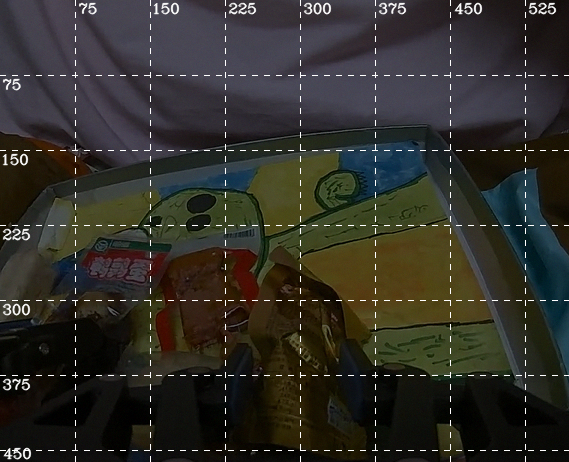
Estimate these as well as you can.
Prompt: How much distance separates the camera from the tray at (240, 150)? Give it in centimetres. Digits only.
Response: 32.8

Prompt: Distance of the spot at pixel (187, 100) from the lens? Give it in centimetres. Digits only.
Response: 35.0

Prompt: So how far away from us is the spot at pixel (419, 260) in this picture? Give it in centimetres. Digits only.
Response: 23.1

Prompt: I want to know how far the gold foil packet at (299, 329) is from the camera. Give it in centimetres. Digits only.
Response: 13.5

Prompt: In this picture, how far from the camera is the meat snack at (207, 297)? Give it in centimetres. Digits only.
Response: 21.3

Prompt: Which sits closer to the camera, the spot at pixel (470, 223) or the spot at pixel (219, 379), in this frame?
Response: spot at pixel (219, 379)

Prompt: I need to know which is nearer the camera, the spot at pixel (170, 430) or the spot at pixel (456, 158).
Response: spot at pixel (170, 430)

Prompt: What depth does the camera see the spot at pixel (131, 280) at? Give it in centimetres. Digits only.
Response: 22.9

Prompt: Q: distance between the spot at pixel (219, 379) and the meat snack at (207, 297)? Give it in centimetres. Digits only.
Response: 11.4

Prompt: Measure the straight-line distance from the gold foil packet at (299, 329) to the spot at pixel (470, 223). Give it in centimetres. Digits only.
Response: 15.0

